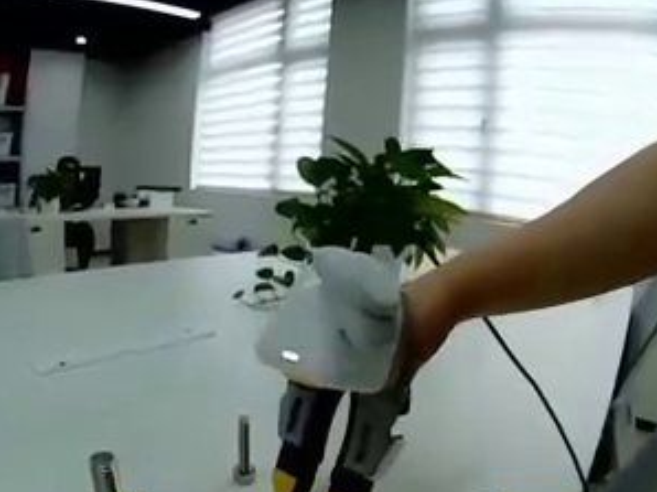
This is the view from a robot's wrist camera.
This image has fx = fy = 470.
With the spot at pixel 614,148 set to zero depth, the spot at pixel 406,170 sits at -1.0m.
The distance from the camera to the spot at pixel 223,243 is 3.8m.
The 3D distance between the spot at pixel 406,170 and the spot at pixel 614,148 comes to 1.6m.
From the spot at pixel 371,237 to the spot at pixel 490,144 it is 1.7m.
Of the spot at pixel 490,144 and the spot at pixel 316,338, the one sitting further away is the spot at pixel 490,144.
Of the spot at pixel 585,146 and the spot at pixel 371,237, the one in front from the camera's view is the spot at pixel 371,237.
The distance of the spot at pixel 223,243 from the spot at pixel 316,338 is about 3.7m.
